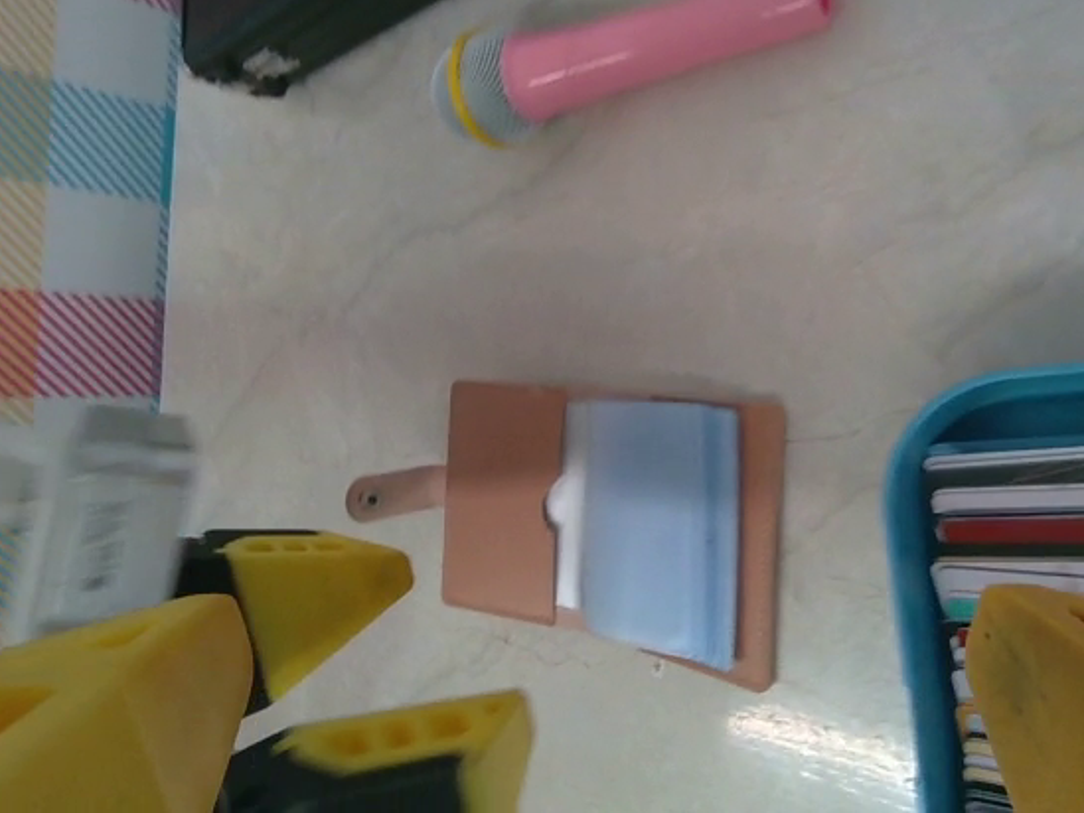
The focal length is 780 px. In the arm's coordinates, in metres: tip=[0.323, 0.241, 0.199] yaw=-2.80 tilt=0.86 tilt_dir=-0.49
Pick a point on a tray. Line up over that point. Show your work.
Tray: at (915, 517)
Where the gripper would land: (956, 521)
Error right in the image ~ -0.010 m
Error up in the image ~ 0.001 m
Image right, in the arm's axes = (cos(yaw), sin(yaw)) = (cos(-2.80), sin(-2.80)) = (-0.942, -0.335)
Image up, in the arm's axes = (-sin(yaw), cos(yaw)) = (0.335, -0.942)
Move = error right * image right + error up * image up = -0.010 * (-0.942, -0.335) + 0.001 * (0.335, -0.942) = (0.010, 0.002) m
New position = tip + move = (0.323, 0.241) + (0.010, 0.002) = (0.333, 0.243) m
Distance to move = sqrt(0.010**2 + 0.002**2) = 0.010 m
Lined up to begin with (within 0.02 m)? 0.010 < 0.02, so yes
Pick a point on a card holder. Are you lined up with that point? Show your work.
Card holder: at (613, 527)
Where the gripper would land: (956, 521)
Error right in the image ~ -0.141 m
Error up in the image ~ -0.010 m
Image right, in the arm's axes = (cos(yaw), sin(yaw)) = (cos(-2.80), sin(-2.80)) = (-0.942, -0.335)
Image up, in the arm's axes = (-sin(yaw), cos(yaw)) = (0.335, -0.942)
Move = error right * image right + error up * image up = -0.141 * (-0.942, -0.335) + (-0.010) * (0.335, -0.942) = (0.129, 0.057) m
New position = tip + move = (0.323, 0.241) + (0.129, 0.057) = (0.452, 0.298) m
Distance to move = sqrt(0.129**2 + 0.057**2) = 0.141 m
Lined up (within 0.02 m)? 0.141 >= 0.02, so no
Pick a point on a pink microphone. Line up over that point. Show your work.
Pink microphone: at (642, 44)
Where the gripper would land: (956, 521)
Error right in the image ~ -0.097 m
Error up in the image ~ 0.173 m
Image right, in the arm's axes = (cos(yaw), sin(yaw)) = (cos(-2.80), sin(-2.80)) = (-0.942, -0.335)
Image up, in the arm's axes = (-sin(yaw), cos(yaw)) = (0.335, -0.942)
Move = error right * image right + error up * image up = -0.097 * (-0.942, -0.335) + 0.173 * (0.335, -0.942) = (0.149, -0.130) m
New position = tip + move = (0.323, 0.241) + (0.149, -0.130) = (0.472, 0.111) m
Distance to move = sqrt(0.149**2 + (-0.130)**2) = 0.198 m
Lined up to begin with (within 0.02 m)? 0.198 >= 0.02, so no
